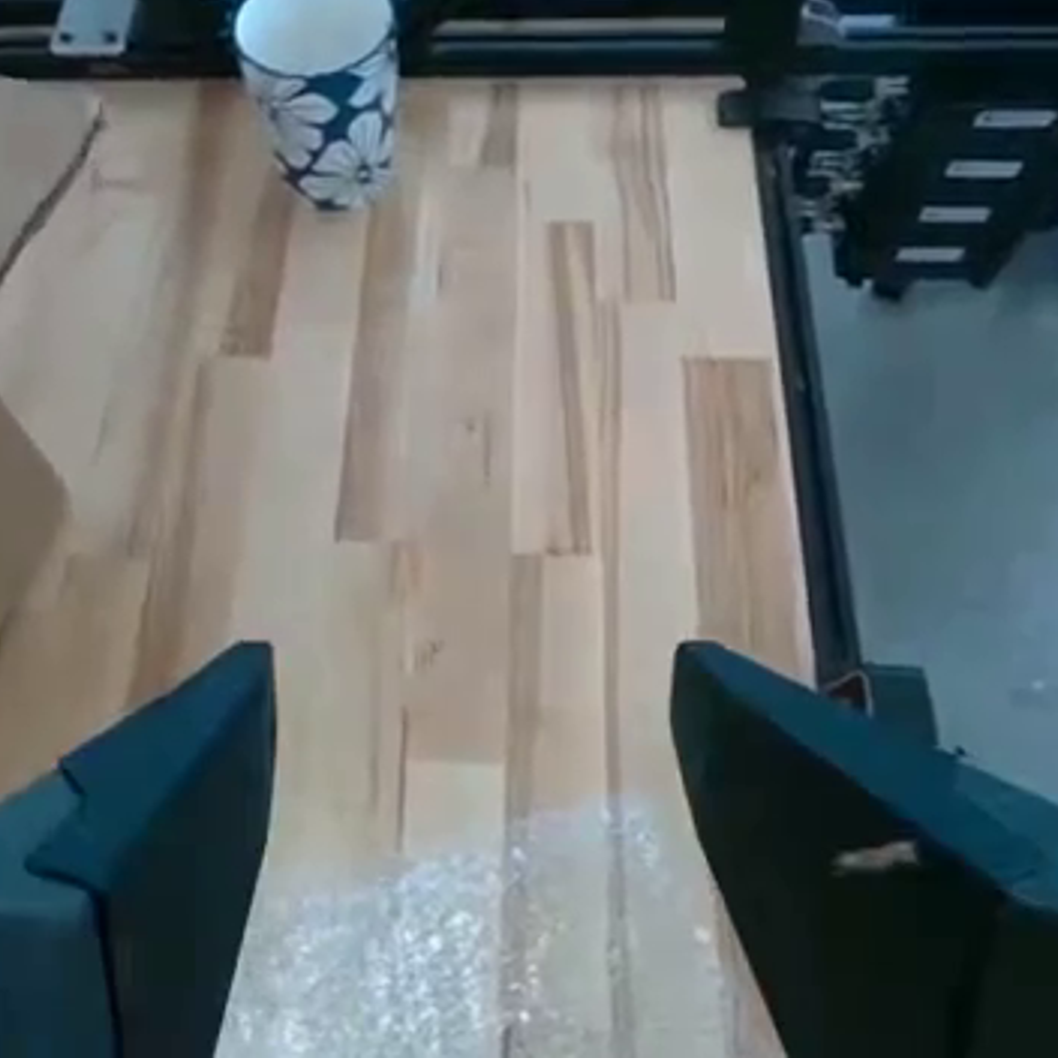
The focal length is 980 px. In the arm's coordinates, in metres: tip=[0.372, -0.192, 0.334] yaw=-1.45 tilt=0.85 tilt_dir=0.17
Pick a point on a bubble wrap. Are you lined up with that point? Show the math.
Bubble wrap: pixel (530, 951)
Going straight down, the gripper lands at: (468, 960)
Offset right in the image ~ 0.027 m
Offset up in the image ~ 0.003 m
Image right, in the arm's axes = (cos(yaw), sin(yaw)) = (cos(-1.45), sin(-1.45)) = (0.121, -0.993)
Image up, in the arm's axes = (-sin(yaw), cos(yaw)) = (0.993, 0.121)
Move = offset right * image right + offset up * image up = 0.027 * (0.121, -0.993) + 0.003 * (0.993, 0.121) = (0.006, -0.026) m
New position = tip + move = (0.372, -0.192) + (0.006, -0.026) = (0.378, -0.218) m
Length of the move = sqrt(0.006**2 + (-0.026)**2) = 0.027 m
Lined up (within 0.02 m)? 0.027 >= 0.02, so no
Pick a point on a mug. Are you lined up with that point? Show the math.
Mug: pixel (338, 76)
Going straight down, the gripper lands at: (468, 960)
Offset right in the image ~ -0.049 m
Offset up in the image ~ 0.391 m
Image right, in the arm's axes = (cos(yaw), sin(yaw)) = (cos(-1.45), sin(-1.45)) = (0.121, -0.993)
Image up, in the arm's axes = (-sin(yaw), cos(yaw)) = (0.993, 0.121)
Move = offset right * image right + offset up * image up = -0.049 * (0.121, -0.993) + 0.391 * (0.993, 0.121) = (0.382, 0.096) m
New position = tip + move = (0.372, -0.192) + (0.382, 0.096) = (0.754, -0.096) m
Length of the move = sqrt(0.382**2 + 0.096**2) = 0.394 m
Lined up (within 0.02 m)? 0.394 >= 0.02, so no
